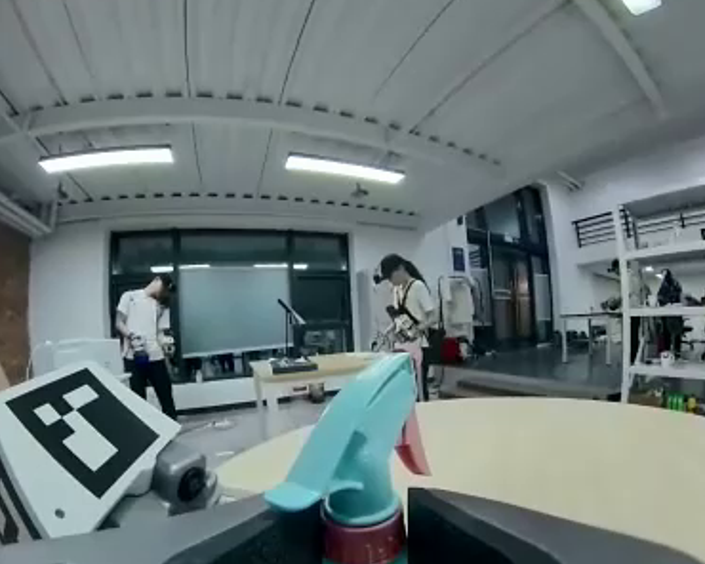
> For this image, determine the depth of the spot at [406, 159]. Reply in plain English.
10.7 feet.
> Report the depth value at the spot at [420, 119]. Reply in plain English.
It's about 8.5 feet away.
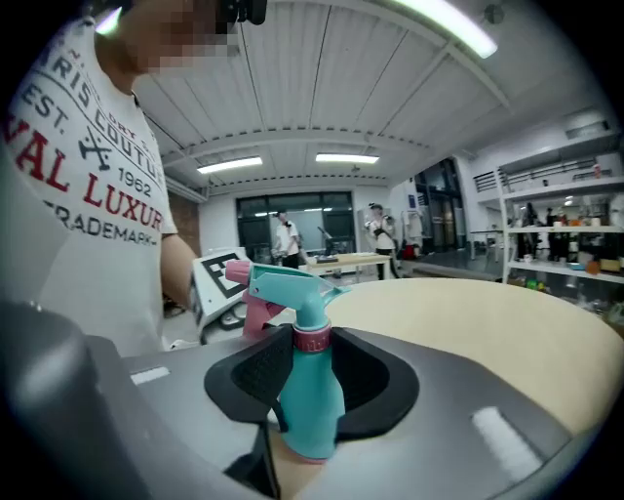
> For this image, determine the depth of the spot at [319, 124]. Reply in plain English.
6.3 feet.
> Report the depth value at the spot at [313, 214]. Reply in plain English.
It's about 14.3 feet away.
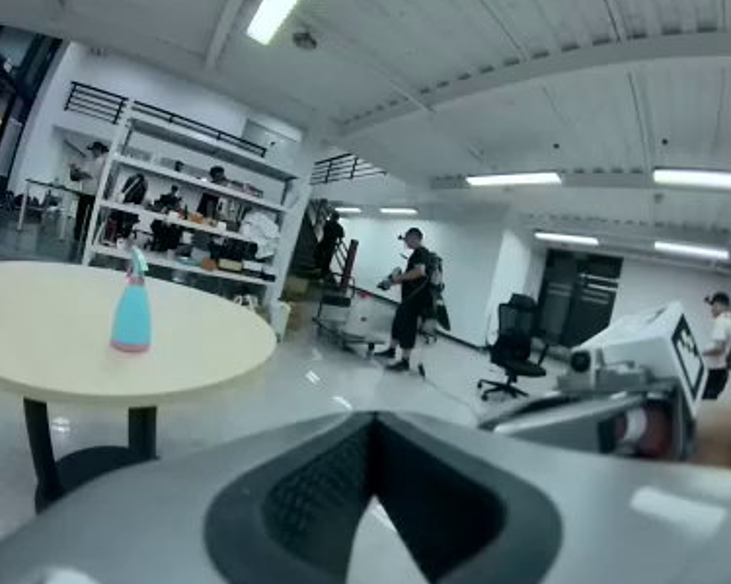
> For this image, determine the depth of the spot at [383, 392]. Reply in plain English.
8.8 feet.
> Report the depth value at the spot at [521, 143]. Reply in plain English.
It's about 9.7 feet away.
